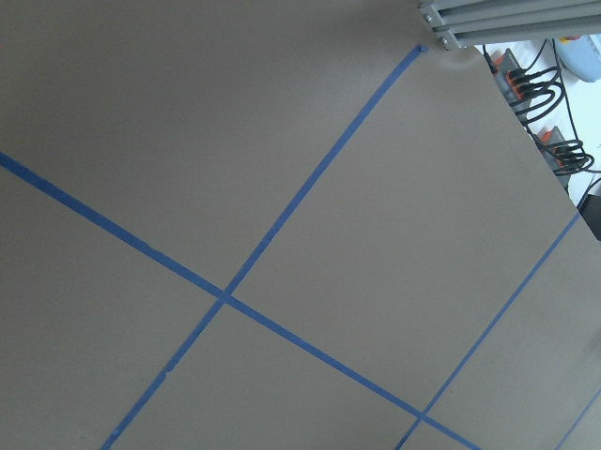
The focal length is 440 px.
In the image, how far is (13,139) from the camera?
0.356 metres

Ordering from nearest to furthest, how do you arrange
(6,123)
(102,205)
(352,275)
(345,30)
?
1. (6,123)
2. (102,205)
3. (345,30)
4. (352,275)

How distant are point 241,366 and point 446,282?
30.0 centimetres

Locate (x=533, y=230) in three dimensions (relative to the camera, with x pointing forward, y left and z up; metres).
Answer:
(0.648, -0.346, -0.004)

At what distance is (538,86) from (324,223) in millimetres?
399

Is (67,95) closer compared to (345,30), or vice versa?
(67,95)

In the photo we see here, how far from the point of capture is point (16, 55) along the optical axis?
0.342m

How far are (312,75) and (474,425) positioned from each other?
628 millimetres

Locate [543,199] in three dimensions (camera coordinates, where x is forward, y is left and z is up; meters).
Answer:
(0.636, -0.353, 0.041)

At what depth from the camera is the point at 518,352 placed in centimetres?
72.0

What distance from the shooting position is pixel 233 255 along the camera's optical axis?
0.465 m

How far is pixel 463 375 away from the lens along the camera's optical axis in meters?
0.678

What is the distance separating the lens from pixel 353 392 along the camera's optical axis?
1.946 ft

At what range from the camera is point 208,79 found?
1.328 feet

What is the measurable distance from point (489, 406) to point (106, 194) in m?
0.680

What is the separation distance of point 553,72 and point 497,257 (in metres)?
0.317

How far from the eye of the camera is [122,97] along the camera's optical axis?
0.380 m

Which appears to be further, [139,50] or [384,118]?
[384,118]

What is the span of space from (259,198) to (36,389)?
0.286 meters

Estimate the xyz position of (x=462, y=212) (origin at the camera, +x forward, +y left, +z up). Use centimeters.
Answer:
(57.9, -21.4, 2.0)

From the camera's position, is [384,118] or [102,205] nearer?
[102,205]

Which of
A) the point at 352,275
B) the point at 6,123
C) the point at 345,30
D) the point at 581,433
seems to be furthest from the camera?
the point at 581,433

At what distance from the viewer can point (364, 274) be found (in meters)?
0.544
